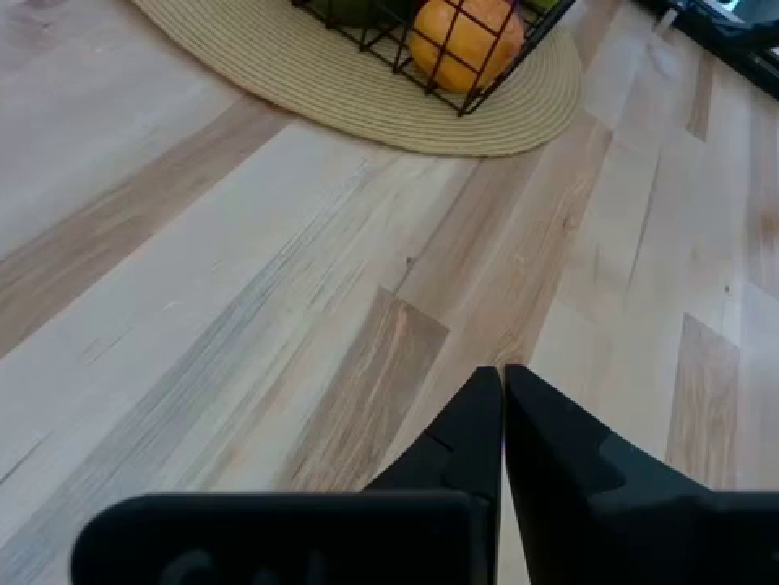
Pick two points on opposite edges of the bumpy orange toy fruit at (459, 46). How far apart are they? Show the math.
Real size ≈ 7.1 cm
Edges: (409, 46), (520, 46)
Apparent size = 520 - 409 = 111 px
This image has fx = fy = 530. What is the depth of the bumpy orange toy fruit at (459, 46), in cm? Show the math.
Depth = focal length * real size / apparent size = 530 * 7.1 / 111 = 33.9 cm
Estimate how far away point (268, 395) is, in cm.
20.9
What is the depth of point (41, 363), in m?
0.182
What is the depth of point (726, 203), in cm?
44.6
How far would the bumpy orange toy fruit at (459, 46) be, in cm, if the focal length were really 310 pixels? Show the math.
Depth = focal length * real size / apparent size = 310 * 7.1 / 111 = 19.8 cm
